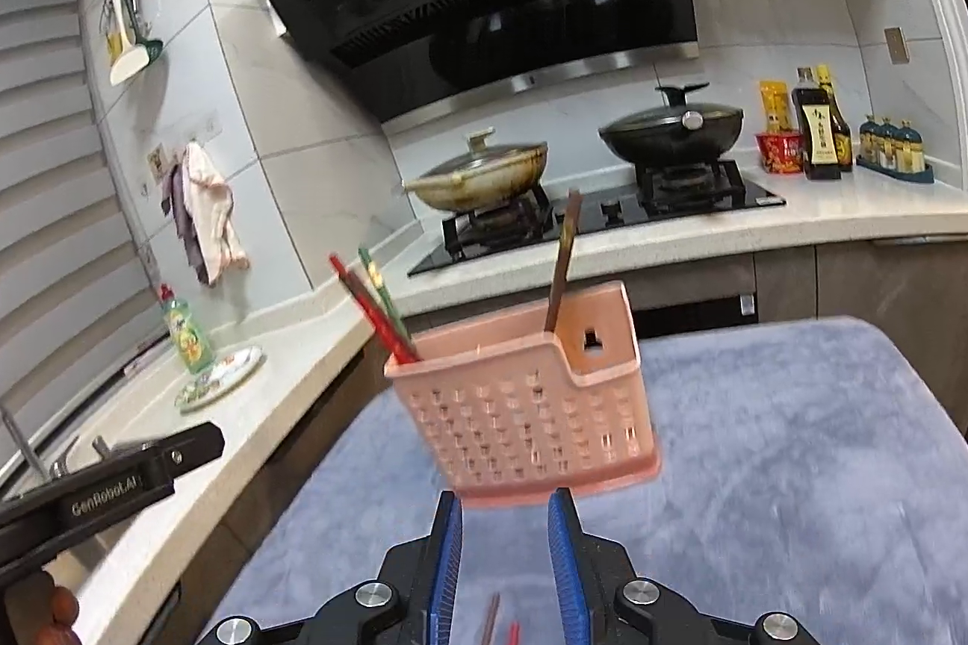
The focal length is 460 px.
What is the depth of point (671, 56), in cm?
87.9
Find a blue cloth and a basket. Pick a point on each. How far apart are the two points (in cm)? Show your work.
Blue cloth: at (818, 488), depth ≈ 28.1 cm
Basket: at (519, 410), depth ≈ 33.8 cm
Difference in the image plane ≈ 22.9 cm
Depth difference = 33.8 - 28.1 = 5.7 cm
Distance = √(difference in the image plane² + depth difference²) = √(22.9² + 5.7²) = 23.6 cm
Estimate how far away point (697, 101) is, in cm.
97.5
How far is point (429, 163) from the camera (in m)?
1.231
